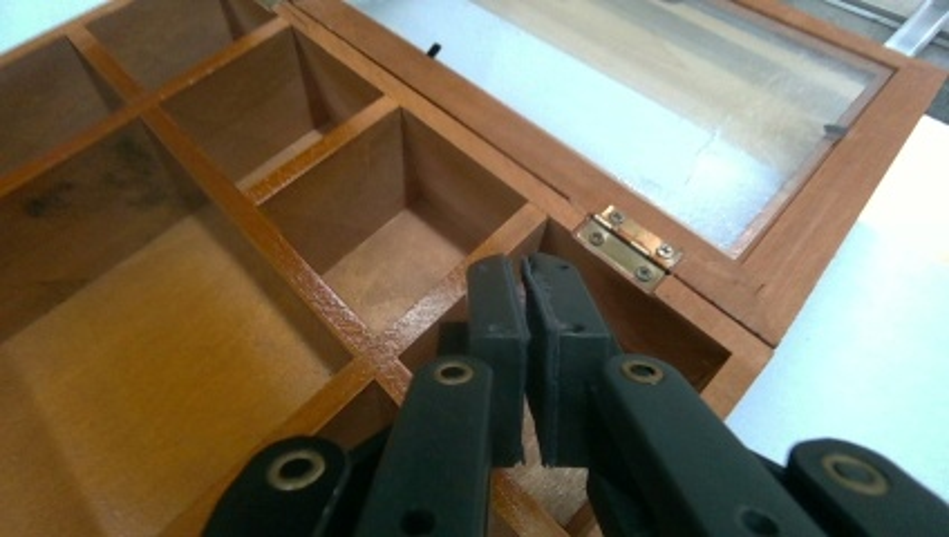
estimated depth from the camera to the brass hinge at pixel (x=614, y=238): 0.132 meters
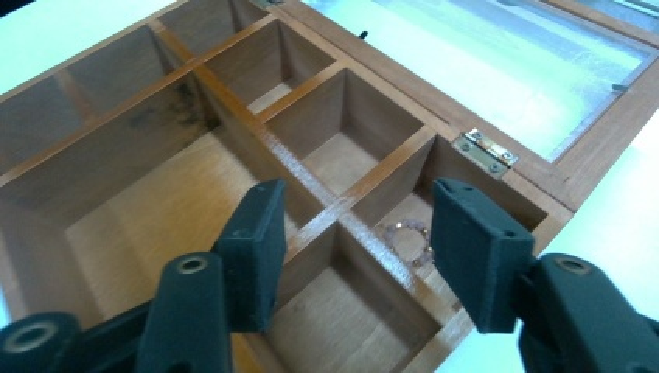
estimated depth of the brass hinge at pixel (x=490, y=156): 0.151 meters
